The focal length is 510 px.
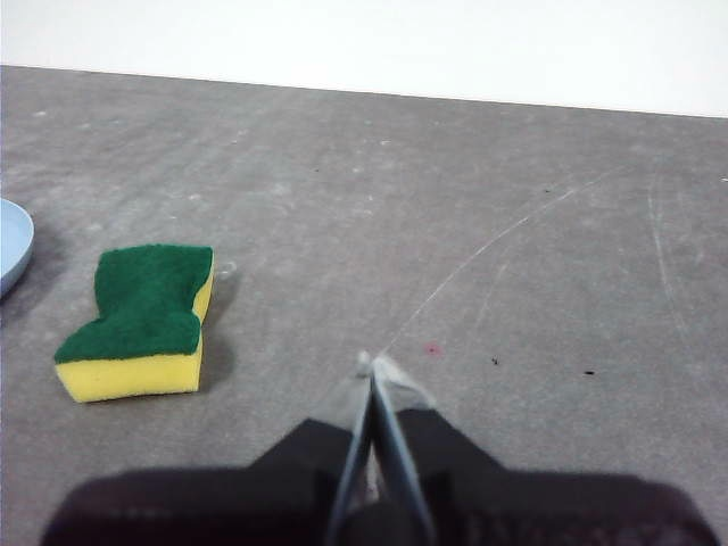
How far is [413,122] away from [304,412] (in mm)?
472

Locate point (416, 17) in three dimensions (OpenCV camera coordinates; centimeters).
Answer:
(5.9, -34.2, 69.2)

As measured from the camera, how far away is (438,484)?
6.5cm

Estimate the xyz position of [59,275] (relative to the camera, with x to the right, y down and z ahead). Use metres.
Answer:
(-0.216, 0.003, 0.356)

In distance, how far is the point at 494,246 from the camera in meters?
0.41

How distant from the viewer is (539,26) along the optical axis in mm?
677

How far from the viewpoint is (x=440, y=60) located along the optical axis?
716mm

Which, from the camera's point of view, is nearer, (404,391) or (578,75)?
(404,391)

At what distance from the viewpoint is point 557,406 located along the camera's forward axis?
0.901ft

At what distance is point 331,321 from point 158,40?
2.083 ft

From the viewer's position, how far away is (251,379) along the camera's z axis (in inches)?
11.14

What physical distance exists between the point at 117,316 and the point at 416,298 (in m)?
0.18

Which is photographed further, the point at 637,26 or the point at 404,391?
the point at 637,26

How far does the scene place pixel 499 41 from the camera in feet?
2.27

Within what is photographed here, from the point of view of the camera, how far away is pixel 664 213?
1.514ft

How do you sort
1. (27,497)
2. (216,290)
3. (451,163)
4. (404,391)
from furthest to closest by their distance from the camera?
(451,163)
(216,290)
(27,497)
(404,391)

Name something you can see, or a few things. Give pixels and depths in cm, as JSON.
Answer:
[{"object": "sponge", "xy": [142, 322], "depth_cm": 26.7}, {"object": "faint curved scratch", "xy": [478, 251], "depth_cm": 39.8}]

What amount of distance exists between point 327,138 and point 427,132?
0.12 m
